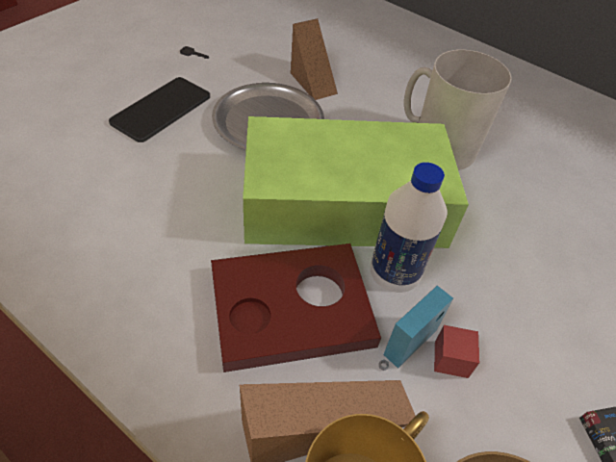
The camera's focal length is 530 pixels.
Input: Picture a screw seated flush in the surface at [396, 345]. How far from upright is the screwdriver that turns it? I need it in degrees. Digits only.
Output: 90
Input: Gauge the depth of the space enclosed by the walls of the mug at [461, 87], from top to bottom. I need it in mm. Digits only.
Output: 129
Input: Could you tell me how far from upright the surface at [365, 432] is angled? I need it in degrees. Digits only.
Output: 4
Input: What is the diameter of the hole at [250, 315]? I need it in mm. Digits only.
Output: 44
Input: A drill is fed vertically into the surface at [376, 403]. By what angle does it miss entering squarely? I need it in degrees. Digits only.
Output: 28
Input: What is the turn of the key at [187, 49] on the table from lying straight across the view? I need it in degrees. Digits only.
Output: 23
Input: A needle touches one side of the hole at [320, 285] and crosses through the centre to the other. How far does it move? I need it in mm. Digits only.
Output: 55
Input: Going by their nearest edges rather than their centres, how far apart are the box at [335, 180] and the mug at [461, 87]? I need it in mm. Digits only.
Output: 7
